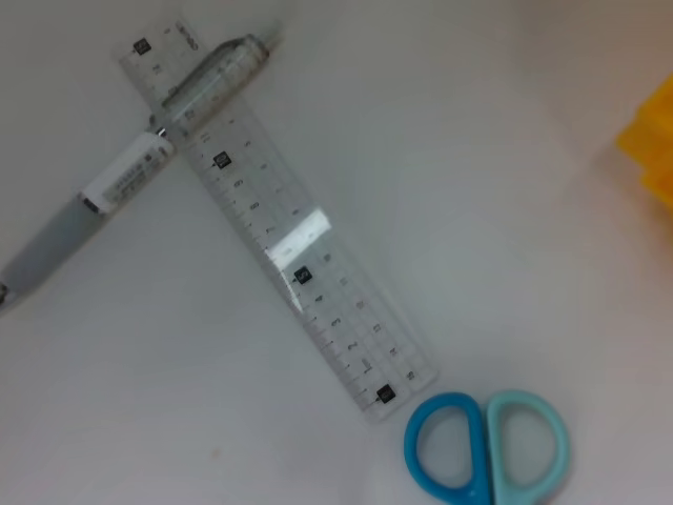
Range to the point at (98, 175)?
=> 22.3 cm.
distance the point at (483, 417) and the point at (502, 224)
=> 6.5 cm.
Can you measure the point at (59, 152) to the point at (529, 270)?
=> 17.0 cm.
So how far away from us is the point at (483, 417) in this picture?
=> 21.0 cm.
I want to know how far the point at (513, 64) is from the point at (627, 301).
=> 9.1 cm.
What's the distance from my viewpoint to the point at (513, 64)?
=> 22.9 cm.
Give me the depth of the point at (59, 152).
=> 23.0 cm.
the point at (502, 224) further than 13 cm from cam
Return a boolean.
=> True
